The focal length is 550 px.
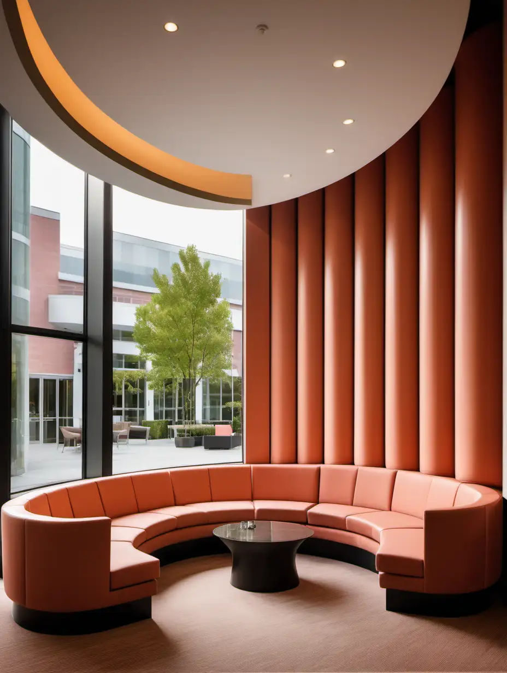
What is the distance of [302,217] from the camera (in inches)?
265

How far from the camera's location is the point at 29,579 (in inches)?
149

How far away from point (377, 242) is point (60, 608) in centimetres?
463

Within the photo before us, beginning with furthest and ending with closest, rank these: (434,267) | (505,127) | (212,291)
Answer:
(212,291)
(434,267)
(505,127)

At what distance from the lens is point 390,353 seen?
583 cm

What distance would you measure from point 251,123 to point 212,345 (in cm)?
446

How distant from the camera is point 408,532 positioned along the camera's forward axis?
468 cm

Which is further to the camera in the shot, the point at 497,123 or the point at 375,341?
the point at 375,341

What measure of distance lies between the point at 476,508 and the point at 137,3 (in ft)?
13.1

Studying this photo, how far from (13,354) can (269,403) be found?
3028mm

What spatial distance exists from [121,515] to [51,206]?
128 inches

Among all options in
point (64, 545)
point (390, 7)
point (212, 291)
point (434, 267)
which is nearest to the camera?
point (390, 7)

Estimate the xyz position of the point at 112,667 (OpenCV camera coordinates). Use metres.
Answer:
(-0.86, 2.01, 3.32)

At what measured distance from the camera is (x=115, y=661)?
133 inches

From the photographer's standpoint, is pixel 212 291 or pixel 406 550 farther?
pixel 212 291

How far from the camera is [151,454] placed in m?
7.22

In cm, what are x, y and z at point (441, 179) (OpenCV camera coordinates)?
(188, -157, 546)

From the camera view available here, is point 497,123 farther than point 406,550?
Yes

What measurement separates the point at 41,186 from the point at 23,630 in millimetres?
4020

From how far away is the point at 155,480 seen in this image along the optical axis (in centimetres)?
582

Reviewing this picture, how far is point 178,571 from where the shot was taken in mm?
5164

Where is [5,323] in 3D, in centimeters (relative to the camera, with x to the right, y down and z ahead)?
(-225, -12, 496)

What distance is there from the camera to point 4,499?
4934 mm
